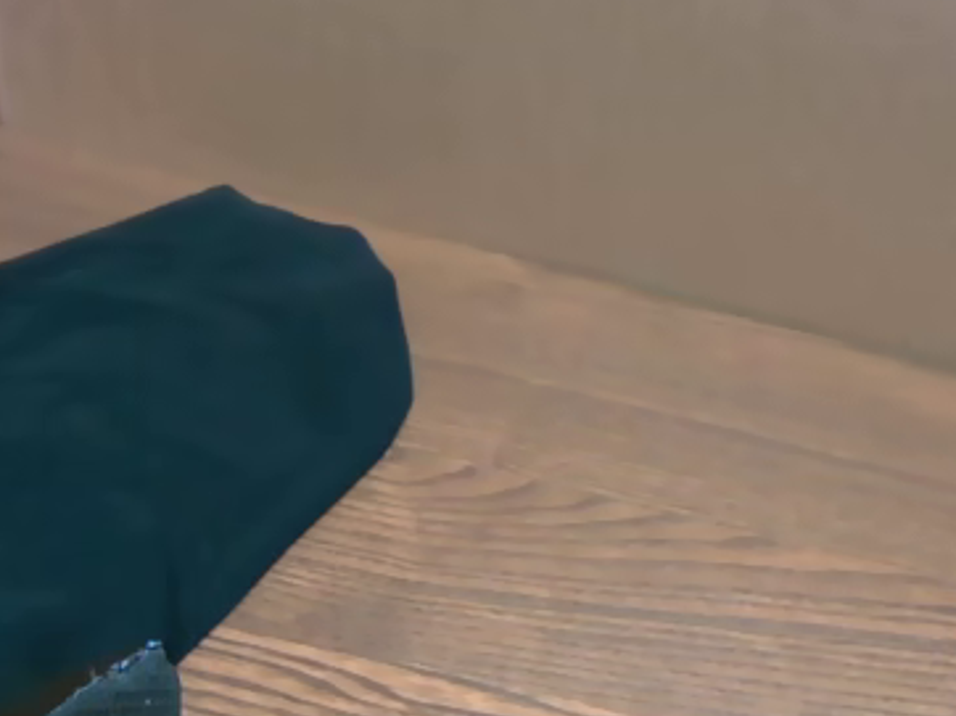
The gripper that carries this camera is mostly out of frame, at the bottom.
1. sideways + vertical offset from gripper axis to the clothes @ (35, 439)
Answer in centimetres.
21.0 centimetres left and 8.7 centimetres down
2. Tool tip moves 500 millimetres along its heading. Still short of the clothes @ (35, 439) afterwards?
no
